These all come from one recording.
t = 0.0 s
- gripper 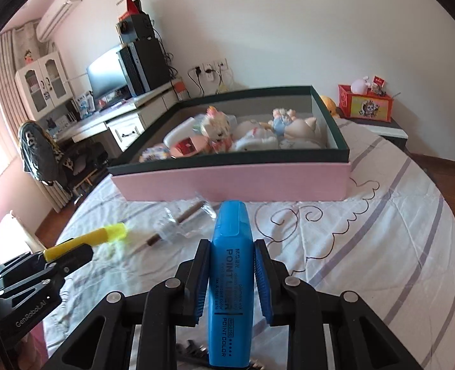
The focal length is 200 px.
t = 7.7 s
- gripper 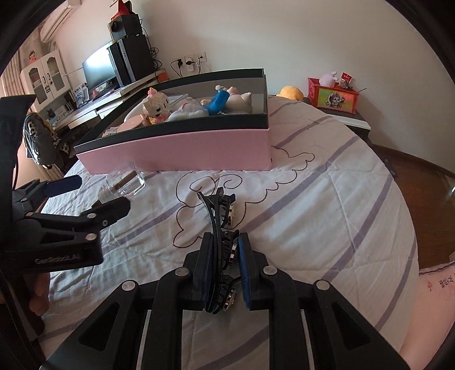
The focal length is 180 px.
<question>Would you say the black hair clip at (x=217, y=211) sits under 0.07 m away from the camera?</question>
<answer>no</answer>
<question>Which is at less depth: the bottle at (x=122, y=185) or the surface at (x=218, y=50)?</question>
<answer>the bottle at (x=122, y=185)</answer>
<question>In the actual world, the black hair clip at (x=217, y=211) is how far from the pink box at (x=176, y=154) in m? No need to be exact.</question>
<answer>0.08 m</answer>
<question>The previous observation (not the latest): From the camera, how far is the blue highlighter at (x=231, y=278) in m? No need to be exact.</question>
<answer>0.09 m</answer>
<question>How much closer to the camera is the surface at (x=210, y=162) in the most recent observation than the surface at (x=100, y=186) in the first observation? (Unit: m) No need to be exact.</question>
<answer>0.14 m</answer>
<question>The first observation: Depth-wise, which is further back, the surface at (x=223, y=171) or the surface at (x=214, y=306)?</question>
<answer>the surface at (x=223, y=171)</answer>
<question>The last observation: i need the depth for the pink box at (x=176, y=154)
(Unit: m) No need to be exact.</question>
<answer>0.17 m</answer>
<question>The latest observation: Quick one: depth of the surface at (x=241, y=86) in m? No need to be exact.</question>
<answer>0.30 m</answer>
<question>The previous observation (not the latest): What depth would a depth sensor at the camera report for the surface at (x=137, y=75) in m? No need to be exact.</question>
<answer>1.01 m</answer>
